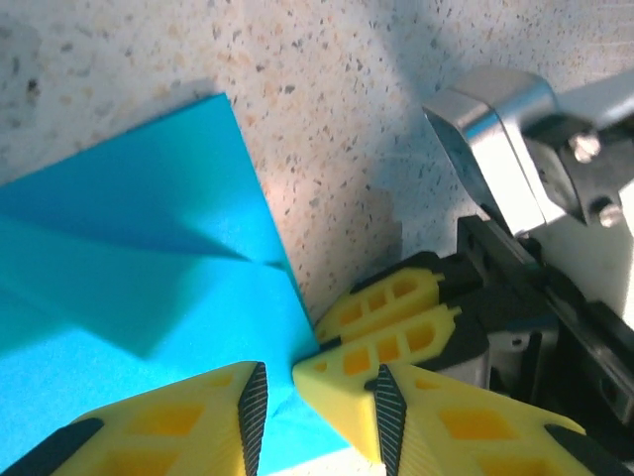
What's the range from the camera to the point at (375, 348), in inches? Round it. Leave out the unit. 5
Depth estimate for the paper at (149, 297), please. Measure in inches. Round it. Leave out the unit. 4
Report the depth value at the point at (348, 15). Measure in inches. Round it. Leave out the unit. 5
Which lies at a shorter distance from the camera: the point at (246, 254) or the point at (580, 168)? point at (580, 168)
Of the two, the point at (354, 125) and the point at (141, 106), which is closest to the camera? point at (141, 106)
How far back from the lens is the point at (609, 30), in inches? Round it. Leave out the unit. 11
